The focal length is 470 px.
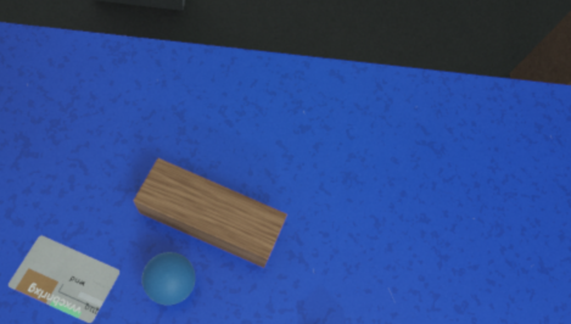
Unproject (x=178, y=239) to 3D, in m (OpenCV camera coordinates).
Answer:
(-0.107, 0.078, 0.462)

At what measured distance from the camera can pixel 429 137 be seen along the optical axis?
1.815 feet

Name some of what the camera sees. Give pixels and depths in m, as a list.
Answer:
- block (210,212): 0.437 m
- card (65,279): 0.430 m
- ball (168,278): 0.398 m

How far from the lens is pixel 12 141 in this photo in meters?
0.48

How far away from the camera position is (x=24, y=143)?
482mm

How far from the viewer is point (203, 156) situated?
503mm

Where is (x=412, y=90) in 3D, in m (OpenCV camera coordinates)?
(0.153, -0.085, 0.578)

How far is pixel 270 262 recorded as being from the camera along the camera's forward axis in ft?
1.52

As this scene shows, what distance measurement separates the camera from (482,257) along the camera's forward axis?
0.50m

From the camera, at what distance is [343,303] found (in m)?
0.46

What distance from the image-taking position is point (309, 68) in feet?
1.87
